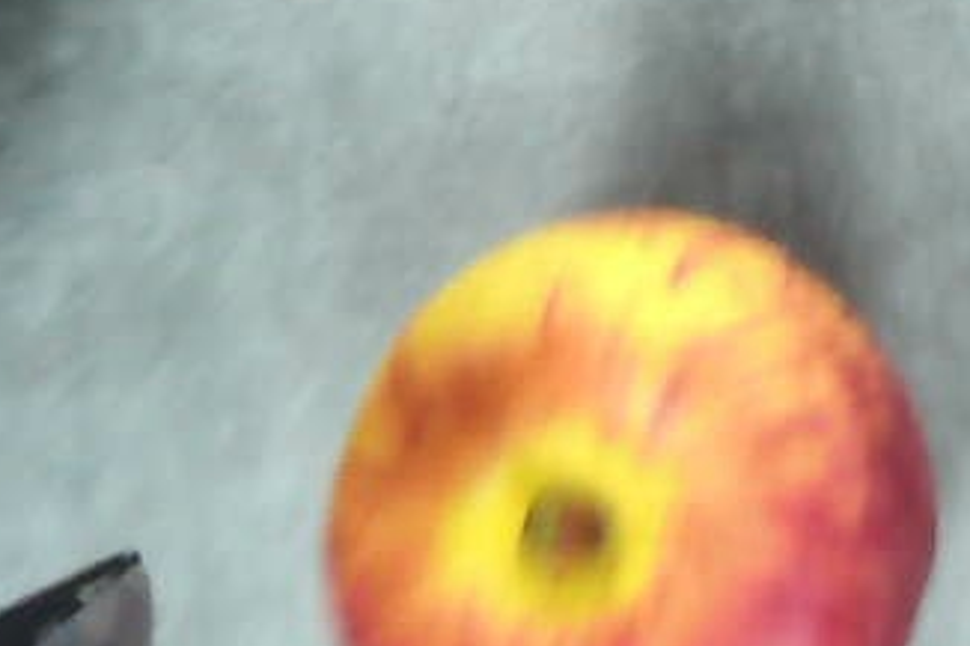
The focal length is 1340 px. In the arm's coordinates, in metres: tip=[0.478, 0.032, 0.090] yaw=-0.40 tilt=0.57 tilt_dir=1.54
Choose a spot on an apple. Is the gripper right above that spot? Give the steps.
Apple: pixel (635, 522)
Spot straight below the gripper: (655, 589)
Gap right in the image ~ -0.002 m
Gap up in the image ~ 0.008 m
Image right, in the arm's axes = (cos(yaw), sin(yaw)) = (cos(-0.40), sin(-0.40)) = (0.921, -0.389)
Image up, in the arm's axes = (-sin(yaw), cos(yaw)) = (0.389, 0.921)
Move = gap right * image right + gap up * image up = -0.002 * (0.921, -0.389) + 0.008 * (0.389, 0.921) = (0.001, 0.008) m
Target = tip + move = (0.478, 0.032) + (0.001, 0.008) = (0.479, 0.040) m
Length of the move = sqrt(0.001**2 + 0.008**2) = 0.008 m
Lined up (within 0.02 m)? 0.008 < 0.02, so yes
